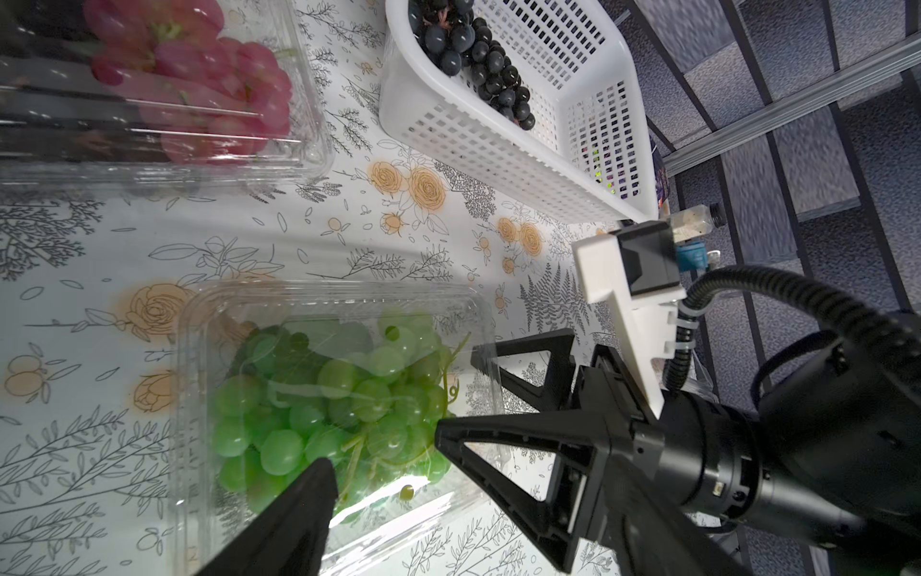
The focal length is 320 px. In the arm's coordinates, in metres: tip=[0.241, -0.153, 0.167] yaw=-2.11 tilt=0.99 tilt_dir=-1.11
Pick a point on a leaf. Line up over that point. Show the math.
Leaf: pixel (174, 250)
Where the gripper would land: (354, 442)
Gap right in the image ~ -0.087 m
Gap up in the image ~ 0.093 m
Image right, in the arm's axes = (cos(yaw), sin(yaw)) = (cos(-2.11), sin(-2.11)) = (-0.513, -0.858)
Image up, in the arm's axes = (-sin(yaw), cos(yaw)) = (0.858, -0.513)
Move = gap right * image right + gap up * image up = -0.087 * (-0.513, -0.858) + 0.093 * (0.858, -0.513) = (0.124, 0.027) m
Goal = tip + move = (0.241, -0.153) + (0.124, 0.027) = (0.365, -0.126) m
Distance to move = sqrt(0.124**2 + 0.027**2) = 0.127 m
Lined up already (within 0.02 m)? 0.127 >= 0.02, so no
